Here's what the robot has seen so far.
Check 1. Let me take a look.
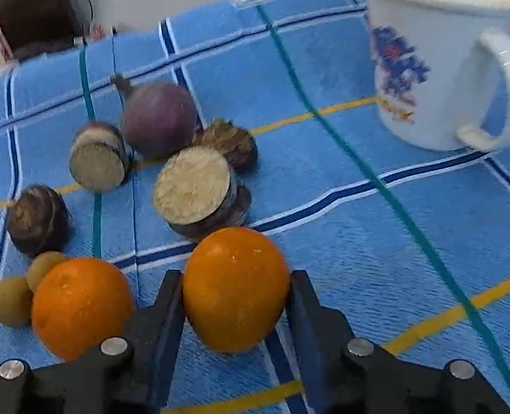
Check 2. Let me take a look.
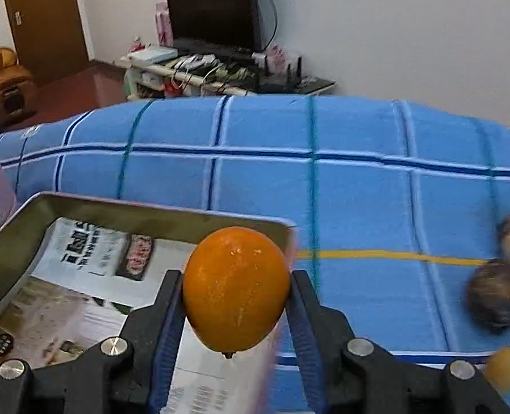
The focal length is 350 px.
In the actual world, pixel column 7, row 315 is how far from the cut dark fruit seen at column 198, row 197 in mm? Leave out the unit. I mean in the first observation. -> 119
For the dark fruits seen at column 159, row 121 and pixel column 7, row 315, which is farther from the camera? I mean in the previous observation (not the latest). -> dark fruits seen at column 159, row 121
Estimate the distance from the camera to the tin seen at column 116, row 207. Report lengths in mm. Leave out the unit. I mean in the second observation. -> 229
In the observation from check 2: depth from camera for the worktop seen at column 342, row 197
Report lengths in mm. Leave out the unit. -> 257
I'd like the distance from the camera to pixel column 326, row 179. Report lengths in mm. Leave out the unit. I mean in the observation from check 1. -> 185
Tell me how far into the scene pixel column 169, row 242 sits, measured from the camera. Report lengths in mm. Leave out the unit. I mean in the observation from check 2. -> 240
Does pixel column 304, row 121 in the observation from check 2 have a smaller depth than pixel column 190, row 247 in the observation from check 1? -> No
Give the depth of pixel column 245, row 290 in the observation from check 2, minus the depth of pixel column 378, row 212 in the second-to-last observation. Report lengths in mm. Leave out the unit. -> -61
